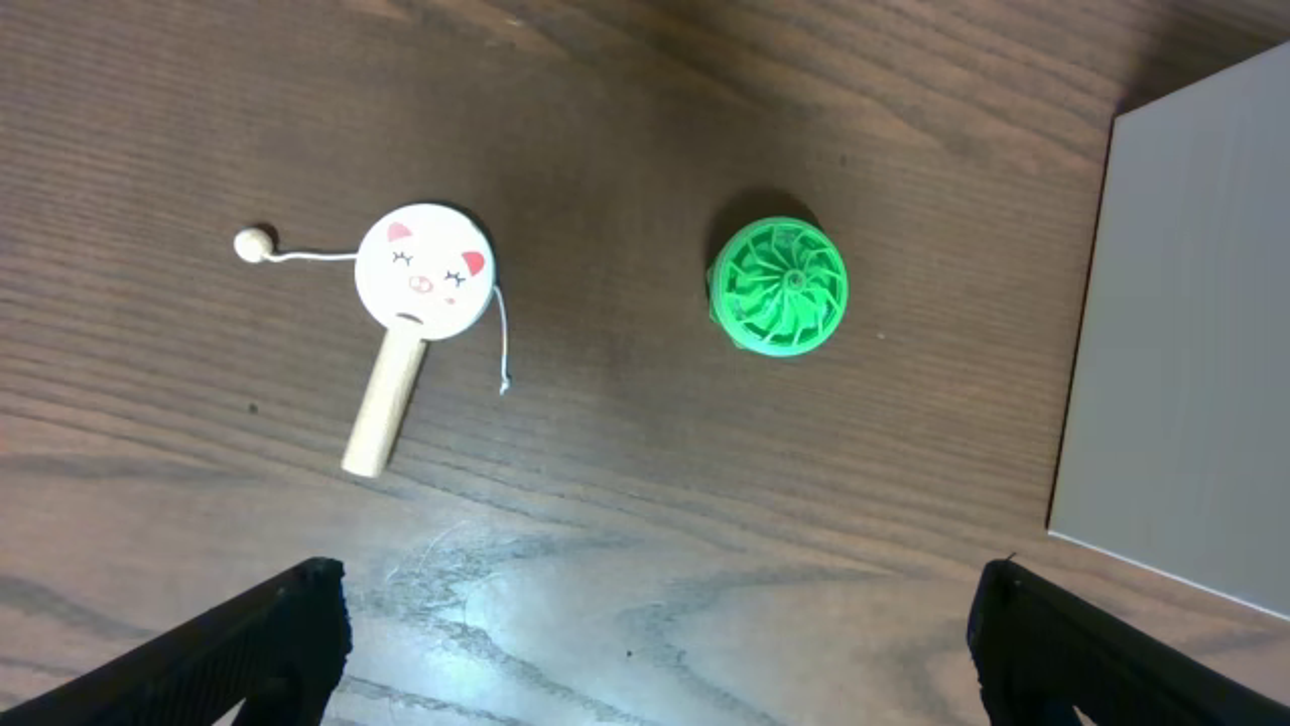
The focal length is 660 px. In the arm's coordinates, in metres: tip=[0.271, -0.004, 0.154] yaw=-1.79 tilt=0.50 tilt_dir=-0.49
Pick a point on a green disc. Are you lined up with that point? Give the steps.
Green disc: at (777, 275)
Spot straight below the gripper: (587, 458)
Error right in the picture ≈ 0.066 m
Error up in the picture ≈ 0.070 m
Picture right, in the arm's axes = (cos(yaw), sin(yaw)) = (cos(-1.79), sin(-1.79)) = (-0.217, -0.976)
Picture up, in the arm's axes = (-sin(yaw), cos(yaw)) = (0.976, -0.217)
Move = error right × picture right + error up × picture up = 0.066 × (-0.217, -0.976) + 0.070 × (0.976, -0.217) = (0.054, -0.080) m
Target = tip + move = (0.271, -0.004) + (0.054, -0.080) = (0.325, -0.084) m
Distance to move = √(0.054² + (-0.080)²) = 0.097 m
Lined up (within 0.02 m)? 0.097 ≥ 0.02, so no
